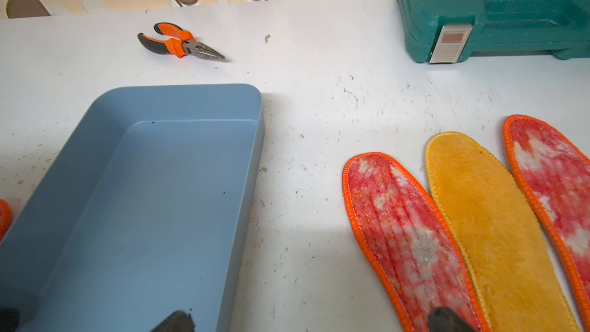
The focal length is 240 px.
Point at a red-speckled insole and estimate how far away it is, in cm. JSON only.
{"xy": [403, 234], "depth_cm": 20.5}
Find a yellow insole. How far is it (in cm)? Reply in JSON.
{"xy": [477, 195], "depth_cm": 21.7}
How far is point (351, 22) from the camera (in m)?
0.382
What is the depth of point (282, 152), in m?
0.264
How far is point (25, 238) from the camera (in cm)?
19.7
